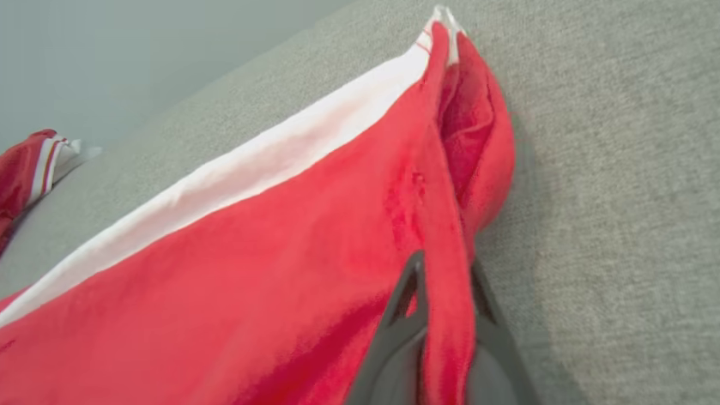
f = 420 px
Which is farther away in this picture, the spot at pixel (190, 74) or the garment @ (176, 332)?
The farther one is the spot at pixel (190, 74).
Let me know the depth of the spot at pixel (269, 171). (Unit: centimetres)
About 17.5 centimetres from the camera.
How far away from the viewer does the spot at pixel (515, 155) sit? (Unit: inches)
About 4.7 inches.
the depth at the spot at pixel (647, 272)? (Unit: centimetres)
9.0 centimetres from the camera.
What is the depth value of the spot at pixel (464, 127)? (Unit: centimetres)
Around 12.5 centimetres.
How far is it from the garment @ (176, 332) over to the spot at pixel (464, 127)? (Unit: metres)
About 0.120 metres apart.
